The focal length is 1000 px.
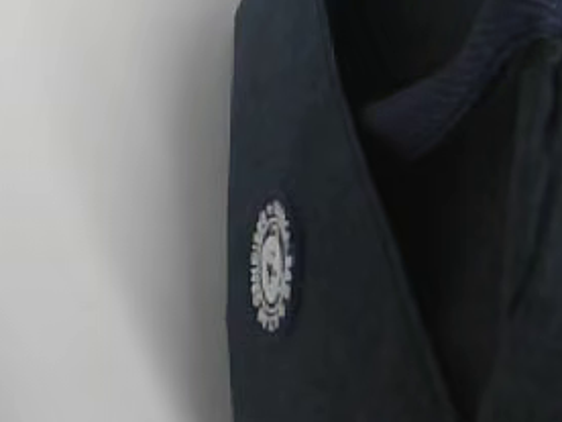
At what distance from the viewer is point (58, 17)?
404 millimetres

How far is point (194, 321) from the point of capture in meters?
0.351

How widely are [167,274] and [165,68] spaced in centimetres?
9.1

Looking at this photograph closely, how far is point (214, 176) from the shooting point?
0.381 m

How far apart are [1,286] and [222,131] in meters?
0.104

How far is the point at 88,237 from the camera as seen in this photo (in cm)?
35.9

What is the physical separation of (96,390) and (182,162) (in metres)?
0.093

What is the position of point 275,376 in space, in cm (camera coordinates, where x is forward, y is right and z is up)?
(29.2, -0.2, -4.6)

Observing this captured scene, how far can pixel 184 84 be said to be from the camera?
399 millimetres

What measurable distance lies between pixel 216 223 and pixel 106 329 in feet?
0.187

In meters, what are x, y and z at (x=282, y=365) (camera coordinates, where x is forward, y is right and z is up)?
(0.287, 0.000, -0.042)

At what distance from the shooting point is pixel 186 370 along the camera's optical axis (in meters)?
0.342

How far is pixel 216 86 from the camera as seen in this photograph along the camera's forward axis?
0.402 m

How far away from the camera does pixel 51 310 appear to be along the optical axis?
1.125 feet

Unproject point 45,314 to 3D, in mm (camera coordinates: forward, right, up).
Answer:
(342, -80, -35)

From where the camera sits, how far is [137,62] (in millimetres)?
400

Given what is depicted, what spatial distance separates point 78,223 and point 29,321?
0.040 m

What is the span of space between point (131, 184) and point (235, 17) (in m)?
0.076
